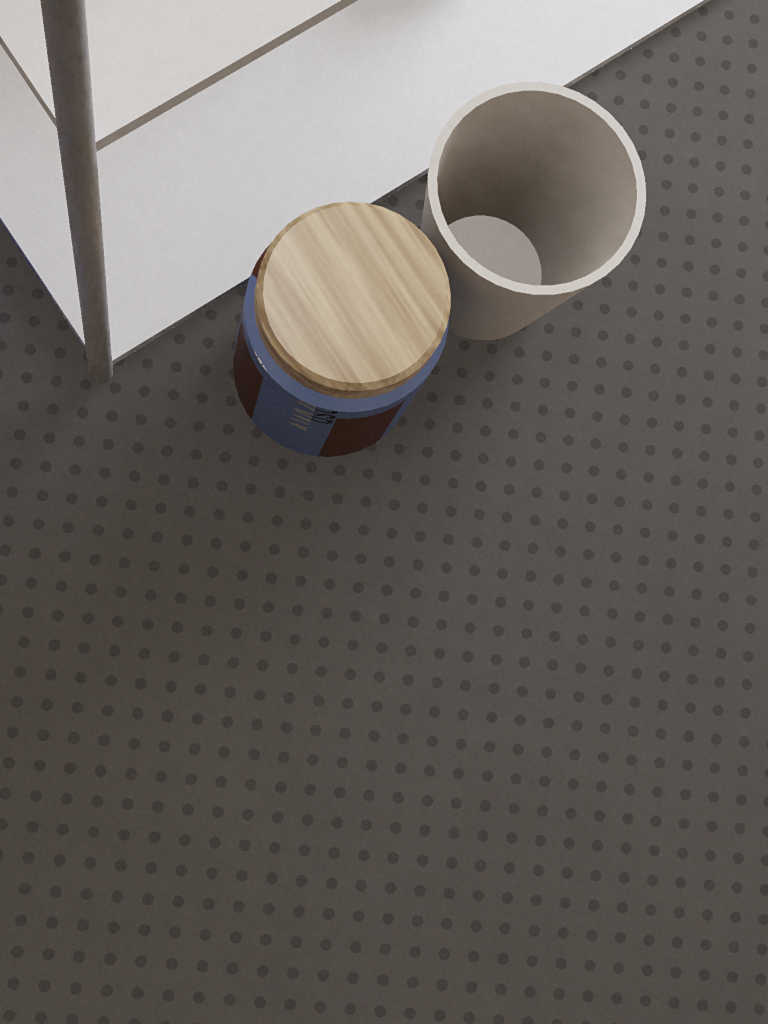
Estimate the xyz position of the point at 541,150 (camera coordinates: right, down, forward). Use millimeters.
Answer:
(54, -124, 598)

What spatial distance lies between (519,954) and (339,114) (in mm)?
312

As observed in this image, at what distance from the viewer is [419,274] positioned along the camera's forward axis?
54.3 cm

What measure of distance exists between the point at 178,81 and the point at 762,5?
34.4 centimetres

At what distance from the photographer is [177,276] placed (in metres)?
0.627

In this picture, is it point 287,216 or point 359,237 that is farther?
point 287,216

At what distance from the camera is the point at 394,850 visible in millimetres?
610

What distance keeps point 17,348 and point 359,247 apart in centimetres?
14.9

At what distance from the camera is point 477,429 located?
2.099 ft

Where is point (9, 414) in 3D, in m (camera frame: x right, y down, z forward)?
(-0.133, -0.035, 0.617)

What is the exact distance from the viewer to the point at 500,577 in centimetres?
63.2

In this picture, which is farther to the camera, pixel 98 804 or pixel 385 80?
pixel 385 80

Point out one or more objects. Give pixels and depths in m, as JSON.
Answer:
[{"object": "cup", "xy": [529, 203], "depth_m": 0.632}]

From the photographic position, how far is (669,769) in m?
0.628

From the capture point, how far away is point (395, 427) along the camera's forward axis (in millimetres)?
636

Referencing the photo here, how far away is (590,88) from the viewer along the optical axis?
668mm

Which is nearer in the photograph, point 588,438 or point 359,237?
point 359,237

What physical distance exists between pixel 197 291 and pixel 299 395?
0.318 feet
